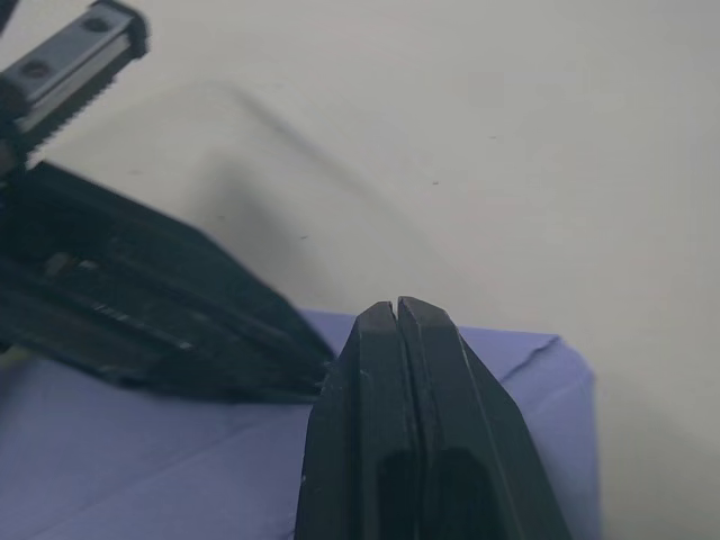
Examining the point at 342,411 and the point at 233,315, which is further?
the point at 233,315

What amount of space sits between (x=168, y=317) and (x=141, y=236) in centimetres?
1.9

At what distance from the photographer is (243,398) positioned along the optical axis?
0.093 meters

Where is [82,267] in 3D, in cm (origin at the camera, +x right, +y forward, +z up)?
(-5.8, 9.1, 0.0)

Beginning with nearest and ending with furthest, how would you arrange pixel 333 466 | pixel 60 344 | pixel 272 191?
1. pixel 333 466
2. pixel 60 344
3. pixel 272 191

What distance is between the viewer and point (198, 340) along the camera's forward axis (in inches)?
3.41

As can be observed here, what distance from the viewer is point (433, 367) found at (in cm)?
6.7

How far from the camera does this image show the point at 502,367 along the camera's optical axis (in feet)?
0.315

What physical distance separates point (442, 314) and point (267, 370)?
38mm

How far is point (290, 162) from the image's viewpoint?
14.9 cm

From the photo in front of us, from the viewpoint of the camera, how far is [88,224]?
0.306 feet

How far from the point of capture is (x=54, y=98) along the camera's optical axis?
10.0cm

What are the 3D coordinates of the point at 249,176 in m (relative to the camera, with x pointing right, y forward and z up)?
(-0.037, 0.146, 0.030)

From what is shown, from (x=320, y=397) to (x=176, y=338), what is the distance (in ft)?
0.117

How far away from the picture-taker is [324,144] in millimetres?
152

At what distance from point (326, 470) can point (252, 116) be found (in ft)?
0.441

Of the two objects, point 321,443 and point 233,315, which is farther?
point 233,315

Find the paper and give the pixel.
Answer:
(113, 484)
